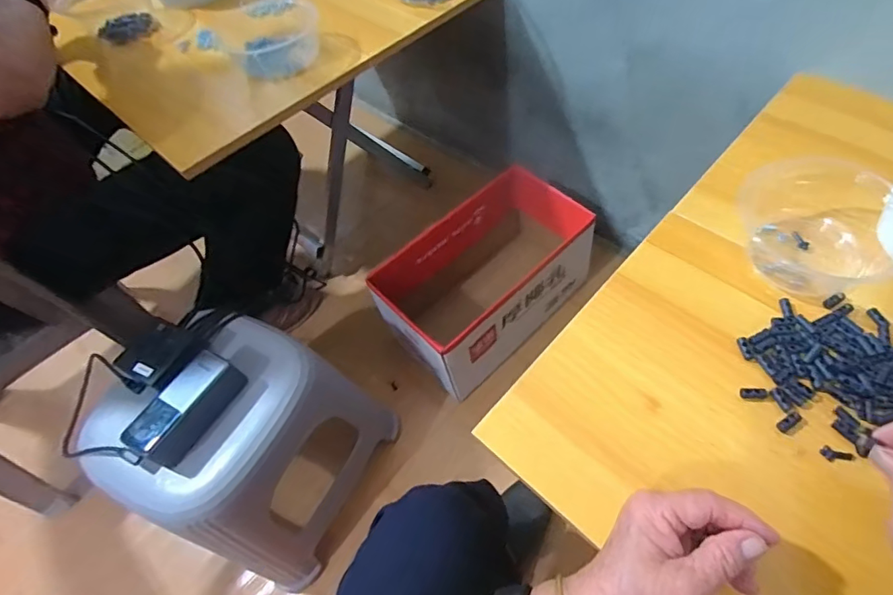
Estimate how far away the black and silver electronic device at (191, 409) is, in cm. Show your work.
Edges: (228, 362), (139, 461)
Physical size ≈ 16.3 cm
Apparent size = sqrt((228 - 139)^2 + (461 - 362)^2) = 133 px
Focal length ≈ 490 px
Distance from the camera = focal length * physical size / apparent size = 490 * 16.3 / 133 = 60.1 cm
